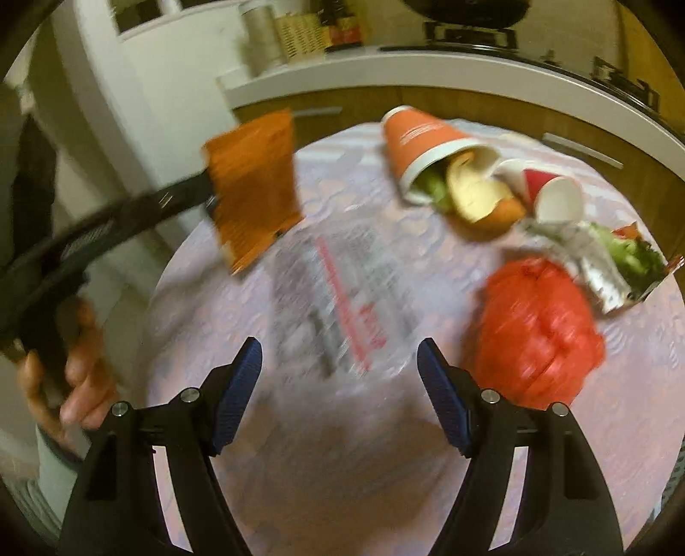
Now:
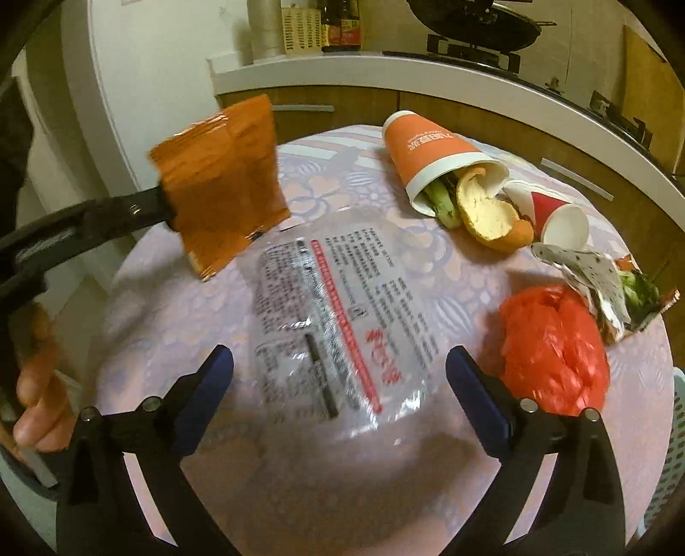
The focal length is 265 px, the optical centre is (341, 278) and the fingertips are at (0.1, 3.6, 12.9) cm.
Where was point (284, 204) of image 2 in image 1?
[299, 207]
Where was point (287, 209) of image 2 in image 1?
[301, 212]
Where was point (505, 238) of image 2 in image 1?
[490, 217]
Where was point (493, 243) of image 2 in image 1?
[481, 223]
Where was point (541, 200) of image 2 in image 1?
[533, 176]
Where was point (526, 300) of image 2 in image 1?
[506, 274]
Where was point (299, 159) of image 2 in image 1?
[310, 164]
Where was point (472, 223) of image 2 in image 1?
[462, 206]
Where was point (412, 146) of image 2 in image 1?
[404, 141]
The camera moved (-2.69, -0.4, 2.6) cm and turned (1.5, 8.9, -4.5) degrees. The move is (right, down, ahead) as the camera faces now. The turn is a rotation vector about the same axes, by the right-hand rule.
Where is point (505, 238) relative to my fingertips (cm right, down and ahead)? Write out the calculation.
Same point in image 1: (490, 217)
Lens distortion: too large to triangulate
Estimated depth ≈ 14.4 cm
Right of the camera ≈ 10.5 cm
Down from the camera ≈ -2.6 cm
From the fingertips = (right, down, depth) − fingertips = (10.5, -2.6, 14.4) − (0.1, 3.6, 12.9) = (10.4, -6.2, 1.5) cm
Between the fingers? no
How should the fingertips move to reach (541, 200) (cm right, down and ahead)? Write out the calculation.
Same point in image 1: (533, 176)
Lens distortion: too large to triangulate
Estimated depth ≈ 16.3 cm
Right of the camera ≈ 16.4 cm
Down from the camera ≈ -6.4 cm
From the fingertips = (right, down, depth) − fingertips = (16.4, -6.4, 16.3) − (0.1, 3.6, 12.9) = (16.3, -10.0, 3.4) cm
Between the fingers? no
